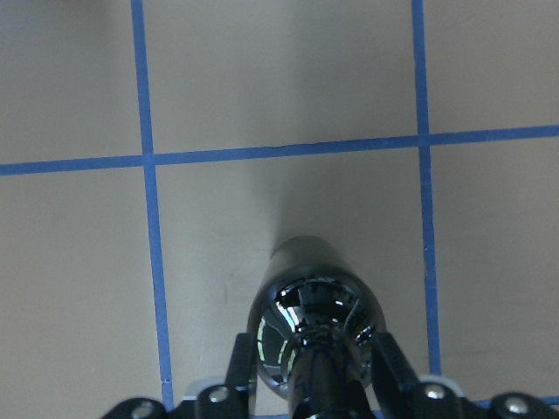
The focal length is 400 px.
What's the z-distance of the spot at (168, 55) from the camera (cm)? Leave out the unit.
35.2

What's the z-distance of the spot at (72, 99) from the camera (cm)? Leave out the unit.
35.5

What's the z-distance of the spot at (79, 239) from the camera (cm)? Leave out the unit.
36.1

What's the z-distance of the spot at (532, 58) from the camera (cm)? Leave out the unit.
34.6

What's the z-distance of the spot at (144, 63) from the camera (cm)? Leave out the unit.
35.2

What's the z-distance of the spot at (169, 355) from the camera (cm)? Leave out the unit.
36.4

